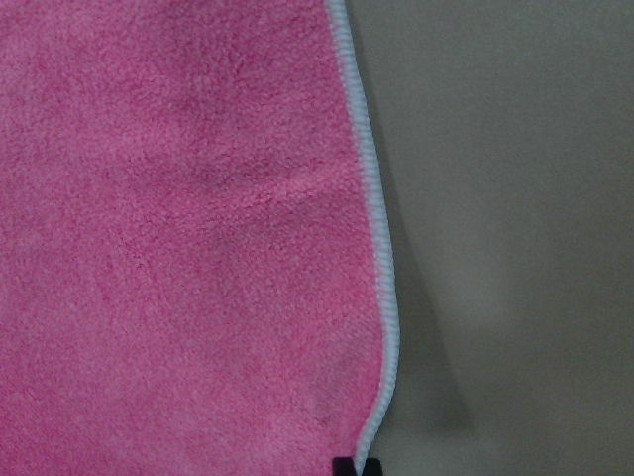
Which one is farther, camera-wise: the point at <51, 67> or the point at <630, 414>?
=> The point at <51, 67>.
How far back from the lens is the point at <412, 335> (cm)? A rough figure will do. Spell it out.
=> Sixteen centimetres.
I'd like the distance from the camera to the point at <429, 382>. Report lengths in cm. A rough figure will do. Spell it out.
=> Sixteen centimetres.
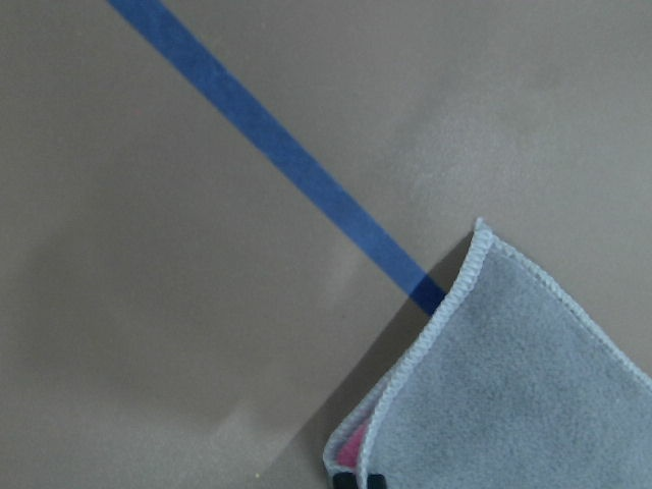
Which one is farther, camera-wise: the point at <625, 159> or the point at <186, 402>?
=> The point at <625, 159>.
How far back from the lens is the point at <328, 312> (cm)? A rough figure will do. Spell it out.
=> Sixteen centimetres.
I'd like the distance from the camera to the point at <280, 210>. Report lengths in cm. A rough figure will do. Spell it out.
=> Fifteen centimetres.
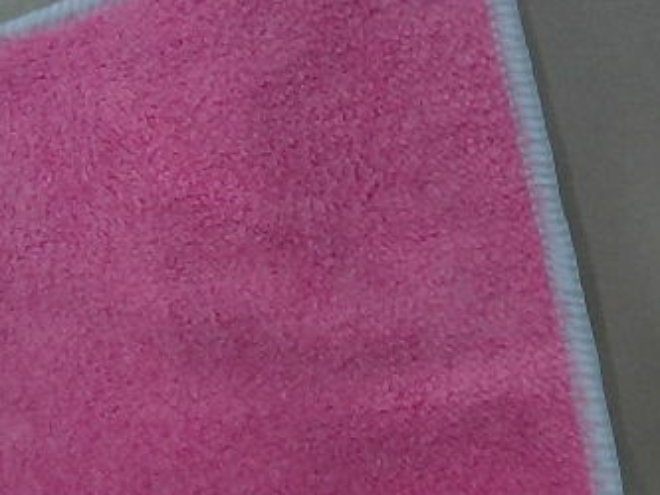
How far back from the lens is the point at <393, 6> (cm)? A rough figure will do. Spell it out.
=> Twenty-one centimetres.
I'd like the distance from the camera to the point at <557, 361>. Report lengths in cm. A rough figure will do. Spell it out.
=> Twenty centimetres.
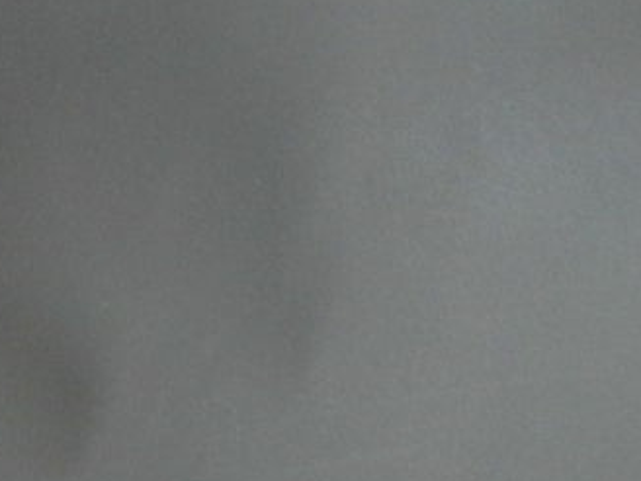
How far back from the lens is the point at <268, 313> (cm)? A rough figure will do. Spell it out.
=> Twenty-four centimetres.
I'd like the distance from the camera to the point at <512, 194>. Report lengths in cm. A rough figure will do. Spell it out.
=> Twenty-seven centimetres.
